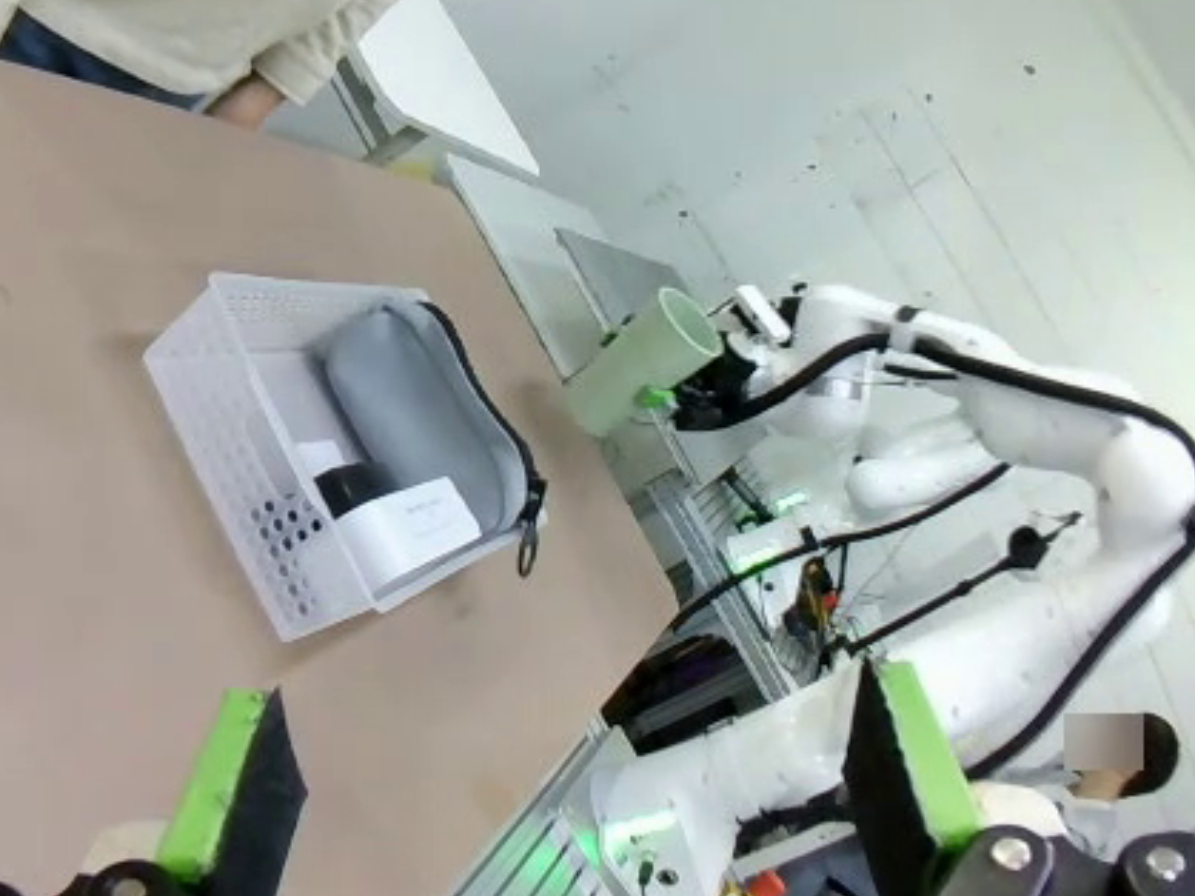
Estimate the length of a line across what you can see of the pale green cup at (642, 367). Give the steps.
True size ≈ 7.8 cm
Endpoints: (613, 338), (662, 387)
Apparent size = √((662 − 613)² + (387 − 338)²) = 69 px
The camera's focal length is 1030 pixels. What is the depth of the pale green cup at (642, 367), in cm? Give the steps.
Depth = focal length × true size ÷ apparent size = 1030 × 7.8 ÷ 69 = 116.4 cm
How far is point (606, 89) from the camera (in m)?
3.83
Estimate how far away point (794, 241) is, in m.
3.56
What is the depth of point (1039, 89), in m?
3.14
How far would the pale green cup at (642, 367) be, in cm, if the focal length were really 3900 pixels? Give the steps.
Depth = focal length × true size ÷ apparent size = 3900 × 7.8 ÷ 69 = 440.9 cm
